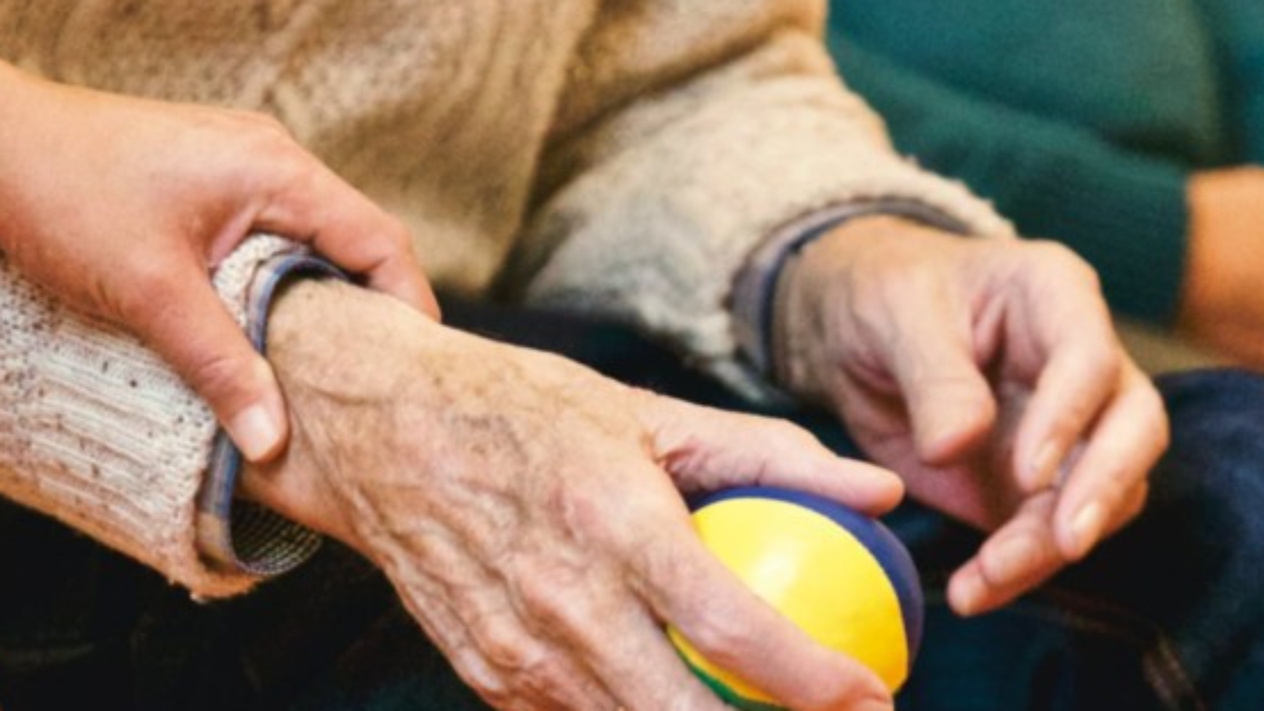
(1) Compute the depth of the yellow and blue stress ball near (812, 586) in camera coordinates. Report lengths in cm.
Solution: 78 cm or so.
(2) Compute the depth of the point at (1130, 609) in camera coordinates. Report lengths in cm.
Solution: 92 cm or so.
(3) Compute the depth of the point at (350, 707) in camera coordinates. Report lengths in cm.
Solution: 86 cm or so.
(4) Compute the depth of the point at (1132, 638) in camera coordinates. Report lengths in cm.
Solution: 92 cm or so.
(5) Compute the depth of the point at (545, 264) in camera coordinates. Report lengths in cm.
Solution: 109 cm or so.
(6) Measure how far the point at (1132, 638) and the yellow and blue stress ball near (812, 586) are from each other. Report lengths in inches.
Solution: The distance is about 7 in.
